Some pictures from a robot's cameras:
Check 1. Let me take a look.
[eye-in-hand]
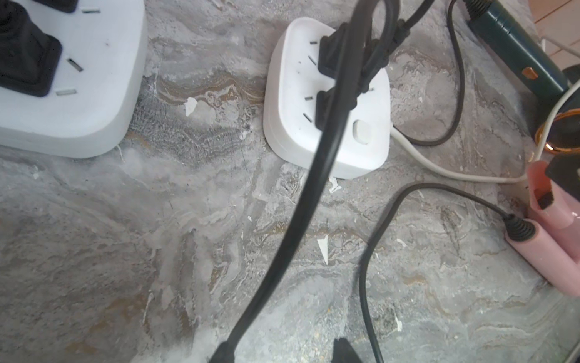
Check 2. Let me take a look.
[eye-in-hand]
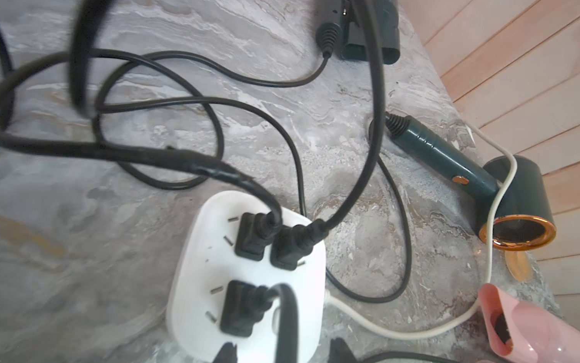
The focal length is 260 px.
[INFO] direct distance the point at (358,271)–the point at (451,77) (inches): 18.3
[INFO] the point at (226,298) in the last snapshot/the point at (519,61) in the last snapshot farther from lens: point at (519,61) in the last snapshot
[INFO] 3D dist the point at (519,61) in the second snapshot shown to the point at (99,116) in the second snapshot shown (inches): 23.3
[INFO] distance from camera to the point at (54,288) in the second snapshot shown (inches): 5.1
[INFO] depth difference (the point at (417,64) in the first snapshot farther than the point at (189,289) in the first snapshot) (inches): 6.0
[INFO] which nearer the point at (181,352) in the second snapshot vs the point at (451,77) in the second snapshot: point at (181,352) in the second snapshot
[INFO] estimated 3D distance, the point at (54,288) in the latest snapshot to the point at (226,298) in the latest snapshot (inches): 3.6
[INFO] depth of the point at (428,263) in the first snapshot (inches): 9.4
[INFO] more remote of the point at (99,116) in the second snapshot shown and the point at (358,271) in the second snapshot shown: point at (358,271) in the second snapshot shown
